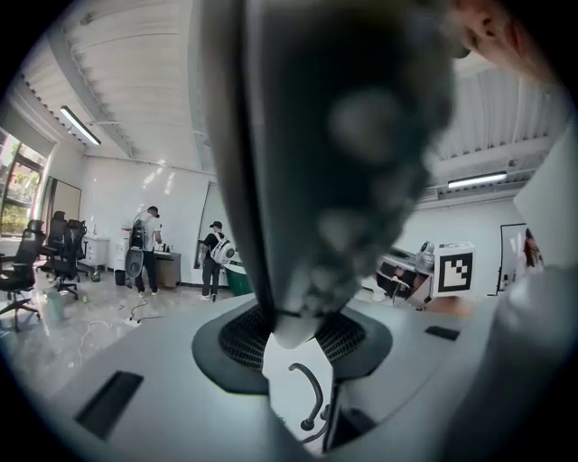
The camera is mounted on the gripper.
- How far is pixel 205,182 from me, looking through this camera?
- 2921 mm
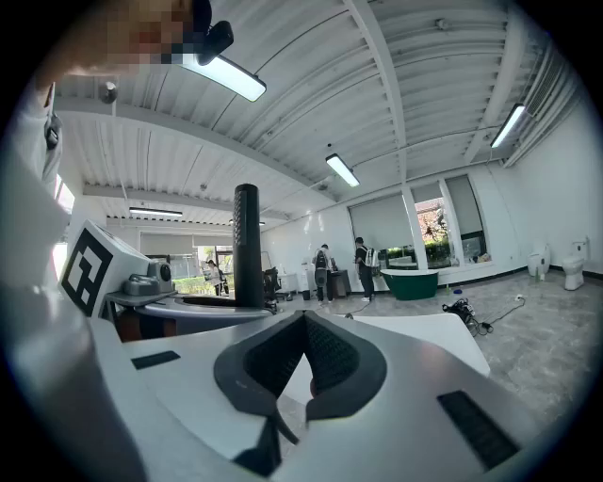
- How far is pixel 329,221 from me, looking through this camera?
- 4308 mm
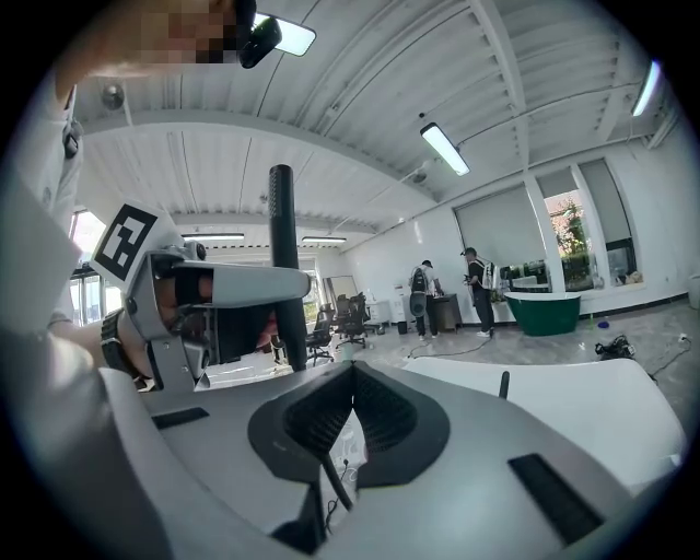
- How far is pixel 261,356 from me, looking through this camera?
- 3513 mm
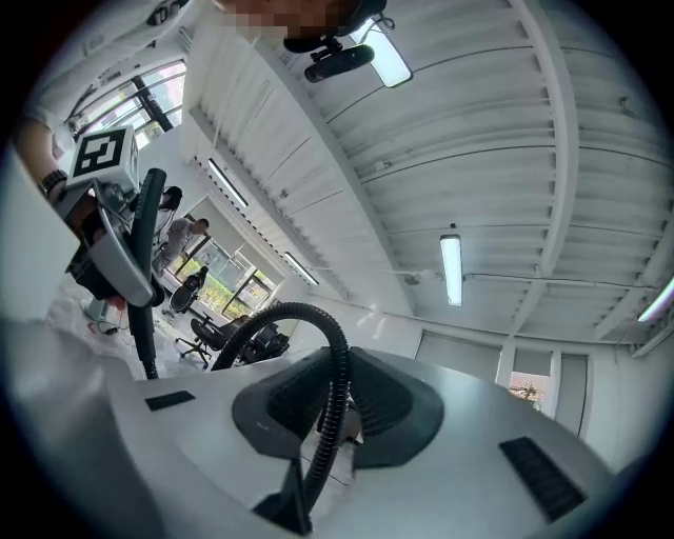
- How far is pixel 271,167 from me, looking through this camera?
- 2044 mm
